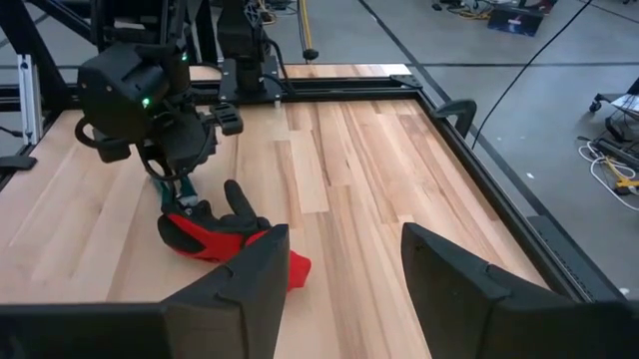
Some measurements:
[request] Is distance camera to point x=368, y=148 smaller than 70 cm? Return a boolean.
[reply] True
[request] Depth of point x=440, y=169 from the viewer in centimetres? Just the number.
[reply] 55.4
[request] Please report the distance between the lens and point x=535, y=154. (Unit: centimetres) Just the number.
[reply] 206.3
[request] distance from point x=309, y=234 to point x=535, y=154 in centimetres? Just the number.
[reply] 217.3
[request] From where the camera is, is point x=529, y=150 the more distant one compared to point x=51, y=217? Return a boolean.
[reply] True
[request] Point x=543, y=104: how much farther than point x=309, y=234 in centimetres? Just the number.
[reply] 211.6
